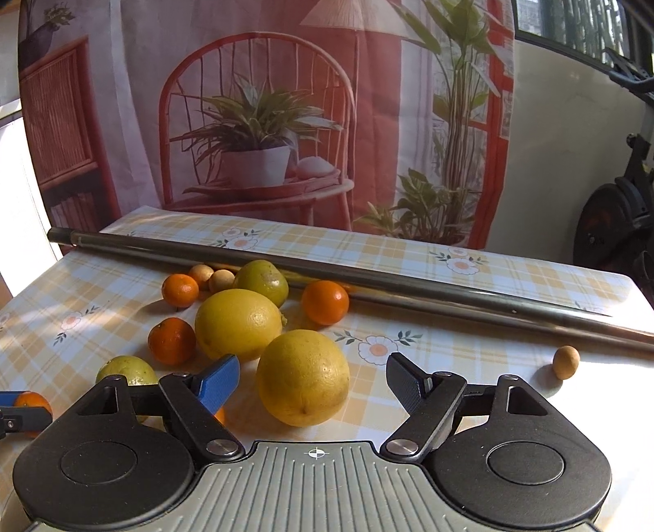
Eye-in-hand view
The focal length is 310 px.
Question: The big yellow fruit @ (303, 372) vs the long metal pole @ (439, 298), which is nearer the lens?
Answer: The big yellow fruit.

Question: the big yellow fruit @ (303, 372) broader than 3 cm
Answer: Yes.

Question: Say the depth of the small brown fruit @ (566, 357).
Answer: 17.1 cm.

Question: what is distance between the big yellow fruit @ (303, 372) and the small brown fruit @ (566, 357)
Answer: 20.2 cm.

